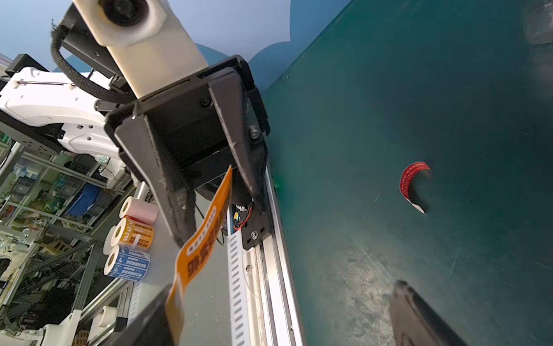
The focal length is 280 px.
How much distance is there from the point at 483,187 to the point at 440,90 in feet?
0.455

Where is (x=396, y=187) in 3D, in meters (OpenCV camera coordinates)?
(0.153, 0.016, 0.355)

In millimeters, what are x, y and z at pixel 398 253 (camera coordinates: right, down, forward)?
(140, 84, 324)

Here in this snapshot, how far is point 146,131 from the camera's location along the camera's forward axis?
153mm

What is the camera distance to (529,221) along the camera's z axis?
252mm

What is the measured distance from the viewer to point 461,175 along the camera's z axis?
0.305m

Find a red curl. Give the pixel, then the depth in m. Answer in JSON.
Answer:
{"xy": [406, 178], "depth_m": 0.343}

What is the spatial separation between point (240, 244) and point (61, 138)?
1.093 feet

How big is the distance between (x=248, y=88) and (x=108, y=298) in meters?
0.892

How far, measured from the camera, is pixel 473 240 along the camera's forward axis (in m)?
0.278

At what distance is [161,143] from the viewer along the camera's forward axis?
163mm

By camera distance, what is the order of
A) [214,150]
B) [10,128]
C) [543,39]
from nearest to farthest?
[214,150] → [543,39] → [10,128]

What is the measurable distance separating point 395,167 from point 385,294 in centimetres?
14.4

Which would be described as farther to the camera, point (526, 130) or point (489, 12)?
point (489, 12)

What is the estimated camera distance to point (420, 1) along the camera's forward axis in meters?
0.445

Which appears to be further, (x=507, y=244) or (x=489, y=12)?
(x=489, y=12)

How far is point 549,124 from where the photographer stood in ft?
0.871

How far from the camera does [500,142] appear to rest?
289 millimetres
